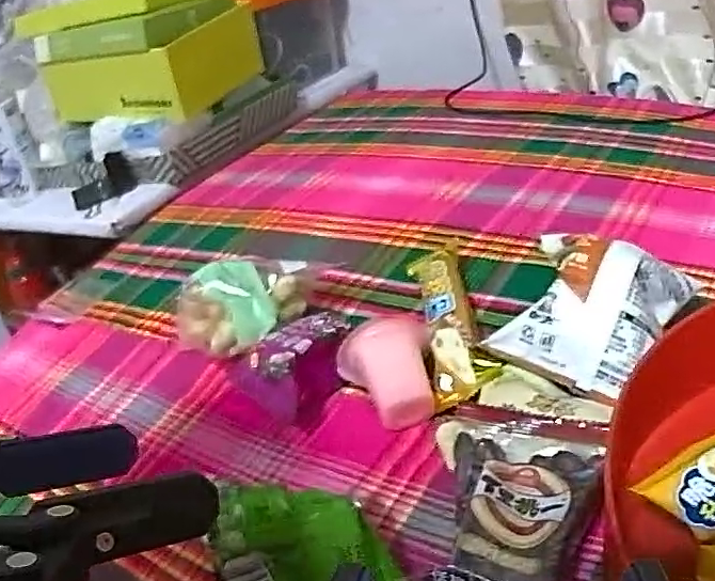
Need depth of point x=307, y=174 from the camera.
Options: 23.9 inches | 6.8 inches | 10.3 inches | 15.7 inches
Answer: 23.9 inches
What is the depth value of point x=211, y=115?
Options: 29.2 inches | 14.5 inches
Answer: 29.2 inches
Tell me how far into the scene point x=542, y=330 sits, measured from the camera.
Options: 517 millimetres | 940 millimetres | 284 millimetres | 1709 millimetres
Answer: 284 millimetres
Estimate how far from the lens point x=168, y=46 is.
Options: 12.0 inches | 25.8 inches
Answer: 25.8 inches
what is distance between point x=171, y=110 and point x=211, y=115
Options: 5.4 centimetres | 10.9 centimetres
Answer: 5.4 centimetres
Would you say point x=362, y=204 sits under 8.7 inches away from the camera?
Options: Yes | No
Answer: No
